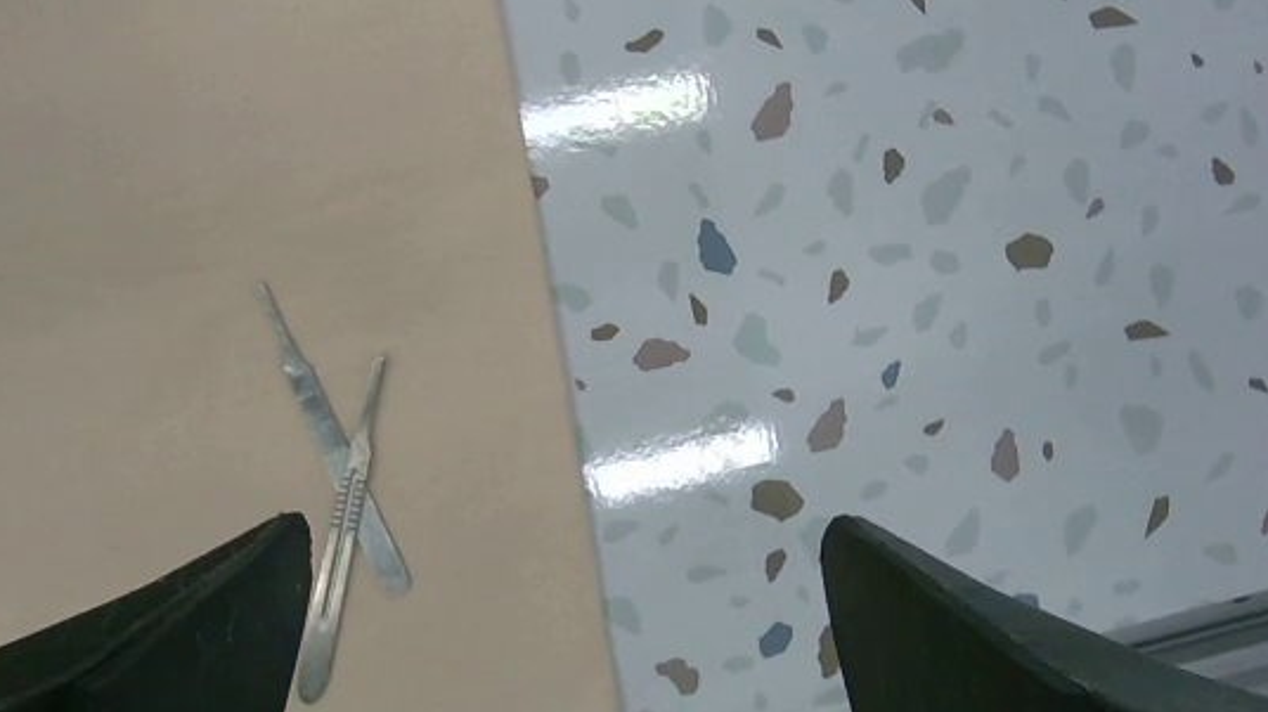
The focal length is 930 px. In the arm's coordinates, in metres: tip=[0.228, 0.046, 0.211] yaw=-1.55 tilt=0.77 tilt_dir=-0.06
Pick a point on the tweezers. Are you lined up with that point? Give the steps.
Tweezers: at (327, 628)
Where the gripper would land if it went straight down: (533, 418)
Offset right in the picture: about -0.079 m
Offset up in the picture: about -0.079 m
Picture right, in the arm's axes = (cos(yaw), sin(yaw)) = (cos(-1.55), sin(-1.55)) = (0.021, -1.000)
Picture up, in the arm's axes = (-sin(yaw), cos(yaw)) = (1.000, 0.021)
Move = offset right * picture right + offset up * picture up = -0.079 * (0.021, -1.000) + (-0.079) * (1.000, 0.021) = (-0.081, 0.077) m
Target = tip + move = (0.228, 0.046) + (-0.081, 0.077) = (0.147, 0.123) m
Length of the move = sqrt((-0.081)^2 + 0.077^2) = 0.112 m
Lined up (within 0.02 m)? 0.112 >= 0.02, so no
